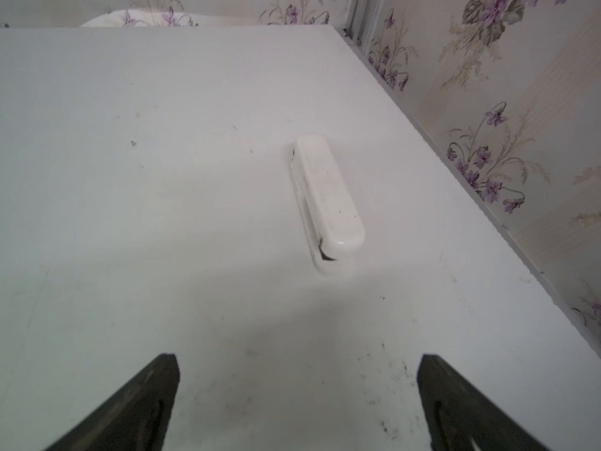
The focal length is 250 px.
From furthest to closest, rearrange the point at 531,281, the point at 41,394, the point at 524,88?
the point at 524,88
the point at 531,281
the point at 41,394

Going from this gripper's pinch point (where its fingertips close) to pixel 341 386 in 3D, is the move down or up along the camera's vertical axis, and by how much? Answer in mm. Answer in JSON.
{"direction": "down", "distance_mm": 40}

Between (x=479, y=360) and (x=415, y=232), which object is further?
(x=415, y=232)

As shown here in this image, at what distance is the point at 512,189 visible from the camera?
29.5cm

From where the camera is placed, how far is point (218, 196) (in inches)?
8.18

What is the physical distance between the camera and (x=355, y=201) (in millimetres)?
228

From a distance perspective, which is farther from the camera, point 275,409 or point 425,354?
point 425,354

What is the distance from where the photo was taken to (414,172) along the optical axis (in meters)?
0.261

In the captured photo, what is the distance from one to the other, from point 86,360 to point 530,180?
40.7 centimetres

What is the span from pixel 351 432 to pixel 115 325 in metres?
0.150

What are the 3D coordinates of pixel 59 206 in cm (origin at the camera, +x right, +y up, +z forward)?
(-18.0, 1.3, 18.1)

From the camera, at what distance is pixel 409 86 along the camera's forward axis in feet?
1.351

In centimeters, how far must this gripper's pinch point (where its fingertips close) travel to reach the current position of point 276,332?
7.0

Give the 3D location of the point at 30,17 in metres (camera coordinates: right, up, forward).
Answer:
(-0.360, 0.258, 0.321)

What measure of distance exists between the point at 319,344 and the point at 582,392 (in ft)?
0.585

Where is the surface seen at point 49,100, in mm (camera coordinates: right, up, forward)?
(-243, 113, 234)

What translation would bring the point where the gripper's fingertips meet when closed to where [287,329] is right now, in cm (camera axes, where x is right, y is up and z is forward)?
(-0.6, -1.3, 6.9)

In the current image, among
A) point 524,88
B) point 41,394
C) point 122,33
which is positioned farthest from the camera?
point 122,33

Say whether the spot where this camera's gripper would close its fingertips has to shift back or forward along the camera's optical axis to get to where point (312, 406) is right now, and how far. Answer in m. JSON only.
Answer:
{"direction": "forward", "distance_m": 0.051}

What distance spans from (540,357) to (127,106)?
400 mm

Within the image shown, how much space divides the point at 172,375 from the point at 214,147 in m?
0.190

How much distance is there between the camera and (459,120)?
344mm

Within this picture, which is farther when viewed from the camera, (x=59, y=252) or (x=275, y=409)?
(x=59, y=252)

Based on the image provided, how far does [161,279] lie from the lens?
0.546ft

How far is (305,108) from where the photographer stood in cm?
28.9

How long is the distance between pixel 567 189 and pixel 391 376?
9.82 inches

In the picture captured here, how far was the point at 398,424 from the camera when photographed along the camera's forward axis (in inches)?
5.86
